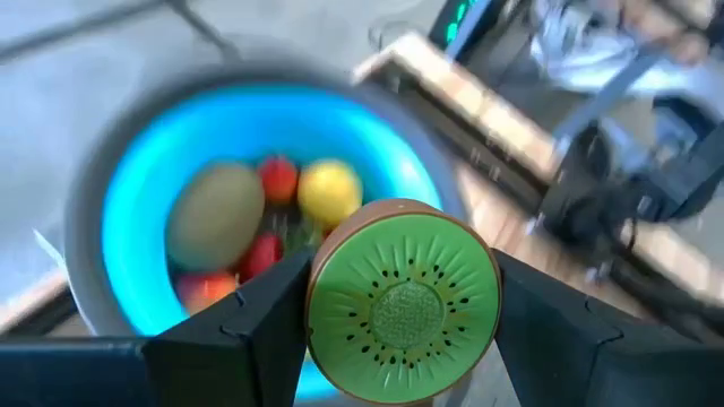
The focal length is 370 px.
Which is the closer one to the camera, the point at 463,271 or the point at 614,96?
the point at 463,271

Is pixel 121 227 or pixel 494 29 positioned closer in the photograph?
pixel 121 227

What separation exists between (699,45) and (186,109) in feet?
4.950

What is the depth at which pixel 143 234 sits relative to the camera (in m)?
0.186

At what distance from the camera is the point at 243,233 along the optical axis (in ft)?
0.674

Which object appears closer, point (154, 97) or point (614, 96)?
point (154, 97)

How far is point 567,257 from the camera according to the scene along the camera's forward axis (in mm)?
516

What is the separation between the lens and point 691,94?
156.4cm

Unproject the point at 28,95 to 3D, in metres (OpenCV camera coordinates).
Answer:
(-1.186, -0.394, 1.283)

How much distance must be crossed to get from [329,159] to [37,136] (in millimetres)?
1463

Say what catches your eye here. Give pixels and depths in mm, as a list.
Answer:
- yellow fruit [329,188]: 242 mm
- whole kiwi [216,211]: 202 mm

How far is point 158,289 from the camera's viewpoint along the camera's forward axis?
17.6 centimetres

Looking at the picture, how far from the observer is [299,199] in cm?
25.1

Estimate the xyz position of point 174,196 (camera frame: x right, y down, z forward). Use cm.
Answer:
(-10.8, -0.6, 20.8)

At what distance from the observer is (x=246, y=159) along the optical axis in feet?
0.818

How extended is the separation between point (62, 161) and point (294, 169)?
1360 mm

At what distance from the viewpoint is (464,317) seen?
8.5 cm

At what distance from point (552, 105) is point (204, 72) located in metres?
2.191
